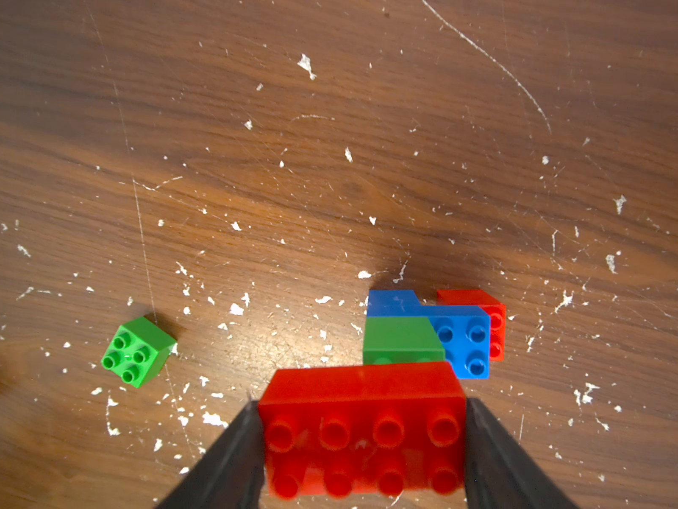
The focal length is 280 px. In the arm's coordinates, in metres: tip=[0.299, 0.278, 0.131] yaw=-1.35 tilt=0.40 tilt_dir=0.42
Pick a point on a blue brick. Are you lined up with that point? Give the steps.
Blue brick: pixel (462, 324)
Spot straight below the gripper: (357, 419)
Error right in the image: about 0.048 m
Error up in the image: about 0.016 m
Image right, in the arm's axes = (cos(yaw), sin(yaw)) = (cos(-1.35), sin(-1.35)) = (0.219, -0.976)
Image up, in the arm's axes = (-sin(yaw), cos(yaw)) = (0.976, 0.219)
Move = error right * image right + error up * image up = 0.048 * (0.219, -0.976) + 0.016 * (0.976, 0.219) = (0.026, -0.043) m
Goal = tip + move = (0.299, 0.278) + (0.026, -0.043) = (0.325, 0.235) m
Length of the move = sqrt(0.026^2 + (-0.043)^2) = 0.050 m
Lined up (within 0.02 m)? 0.050 >= 0.02, so no
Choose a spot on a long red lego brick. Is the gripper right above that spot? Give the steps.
Long red lego brick: pixel (362, 428)
Spot straight below the gripper: (357, 419)
Error right in the image: about 0.002 m
Error up in the image: about 0.005 m (as if seen from straight overhead; perspective puts the point's pixel below the landing spot)
Image right, in the arm's axes = (cos(yaw), sin(yaw)) = (cos(-1.35), sin(-1.35)) = (0.219, -0.976)
Image up, in the arm's axes = (-sin(yaw), cos(yaw)) = (0.976, 0.219)
Move = error right * image right + error up * image up = 0.002 * (0.219, -0.976) + 0.005 * (0.976, 0.219) = (0.005, -0.001) m
Goal = tip + move = (0.299, 0.278) + (0.005, -0.001) = (0.304, 0.277) m
Length of the move = sqrt(0.005^2 + (-0.001)^2) = 0.005 m
Lined up (within 0.02 m)? 0.005 < 0.02, so yes
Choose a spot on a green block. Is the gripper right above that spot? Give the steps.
Green block: pixel (140, 348)
Spot straight below the gripper: (357, 419)
Error right in the image: about -0.160 m
Error up in the image: about -0.018 m (as if seen from straight overhead; perspective puts the point's pixel above the landing spot)
Image right, in the arm's axes = (cos(yaw), sin(yaw)) = (cos(-1.35), sin(-1.35)) = (0.219, -0.976)
Image up, in the arm's axes = (-sin(yaw), cos(yaw)) = (0.976, 0.219)
Move = error right * image right + error up * image up = -0.160 * (0.219, -0.976) + (-0.018) * (0.976, 0.219) = (-0.053, 0.152) m
Goal = tip + move = (0.299, 0.278) + (-0.053, 0.152) = (0.246, 0.430) m
Length of the move = sqrt((-0.053)^2 + 0.152^2) = 0.161 m
Lined up (within 0.02 m)? 0.161 >= 0.02, so no
